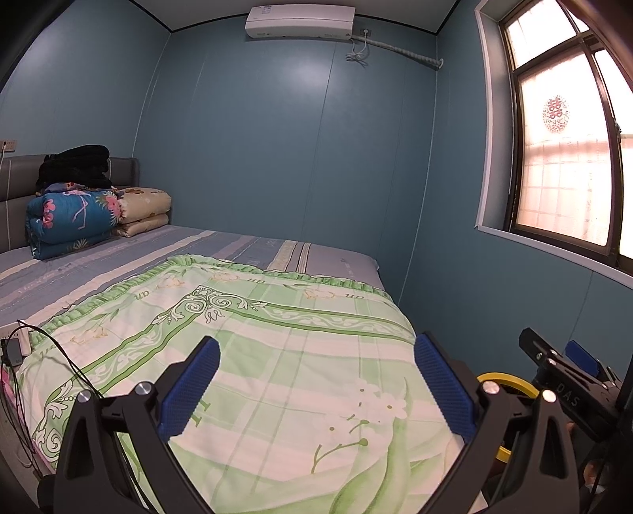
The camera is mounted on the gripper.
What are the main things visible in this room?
Bed, bedding, air conditioner, window, cables, gripper jaws

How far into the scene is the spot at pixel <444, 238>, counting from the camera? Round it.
4 ft

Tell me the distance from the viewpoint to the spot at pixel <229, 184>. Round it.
6 ft

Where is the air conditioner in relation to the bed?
It is mounted high on the wall above the far side of the bed.

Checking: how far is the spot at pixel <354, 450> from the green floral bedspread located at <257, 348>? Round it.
1 ft

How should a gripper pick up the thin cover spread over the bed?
Pinch a loose edge or fold of the fabric and lift it slowly, keeping clear of the nearby cables.

